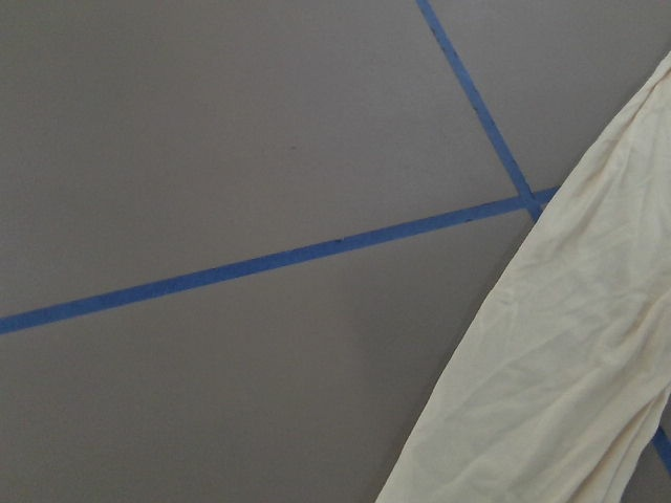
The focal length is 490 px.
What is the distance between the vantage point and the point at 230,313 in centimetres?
28.1

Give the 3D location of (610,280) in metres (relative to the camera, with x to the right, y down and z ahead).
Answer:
(0.171, 0.016, 0.304)

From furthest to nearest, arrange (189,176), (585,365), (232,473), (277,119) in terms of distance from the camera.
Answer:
(277,119)
(189,176)
(585,365)
(232,473)

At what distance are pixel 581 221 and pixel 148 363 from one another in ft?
0.92

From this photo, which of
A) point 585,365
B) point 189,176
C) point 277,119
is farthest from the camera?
point 277,119

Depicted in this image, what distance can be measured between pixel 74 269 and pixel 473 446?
24.4cm

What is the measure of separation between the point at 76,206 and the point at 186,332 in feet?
0.36

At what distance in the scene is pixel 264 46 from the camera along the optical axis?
37.1 cm

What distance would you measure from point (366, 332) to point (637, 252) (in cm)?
18.7

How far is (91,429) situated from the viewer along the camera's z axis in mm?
250

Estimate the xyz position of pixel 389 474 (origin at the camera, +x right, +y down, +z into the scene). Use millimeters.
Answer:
(28, 113, 251)

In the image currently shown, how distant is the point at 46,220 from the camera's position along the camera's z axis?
29.7 centimetres

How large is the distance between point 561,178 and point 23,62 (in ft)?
1.28

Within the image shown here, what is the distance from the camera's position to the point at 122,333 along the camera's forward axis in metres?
0.27

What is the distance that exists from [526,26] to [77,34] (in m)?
0.35

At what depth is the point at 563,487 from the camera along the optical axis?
0.25 meters

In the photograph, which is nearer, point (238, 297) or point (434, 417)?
point (434, 417)

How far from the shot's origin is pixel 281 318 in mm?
282

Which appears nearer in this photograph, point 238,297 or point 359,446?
point 359,446

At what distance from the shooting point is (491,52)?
1.268 ft

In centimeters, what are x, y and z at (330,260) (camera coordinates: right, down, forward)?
(-0.3, 0.4, 29.9)

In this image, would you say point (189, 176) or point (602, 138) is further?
point (602, 138)

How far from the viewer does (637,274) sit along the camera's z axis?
0.31 meters
